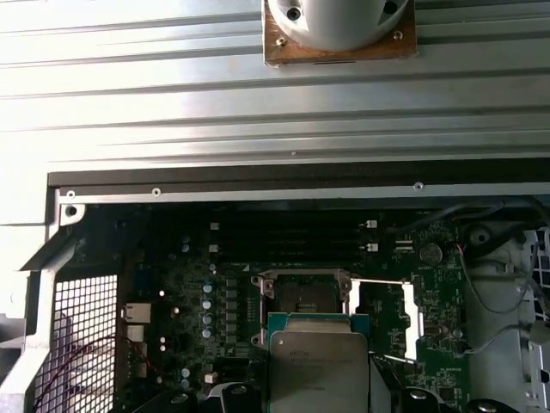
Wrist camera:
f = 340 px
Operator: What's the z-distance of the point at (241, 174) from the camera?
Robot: 175 millimeters
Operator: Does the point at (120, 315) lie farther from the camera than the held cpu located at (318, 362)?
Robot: yes
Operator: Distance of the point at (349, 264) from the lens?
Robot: 319 millimeters
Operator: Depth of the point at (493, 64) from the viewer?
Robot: 342 millimeters
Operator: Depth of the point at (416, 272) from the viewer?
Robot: 317 millimeters
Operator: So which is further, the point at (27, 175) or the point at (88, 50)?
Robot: the point at (88, 50)
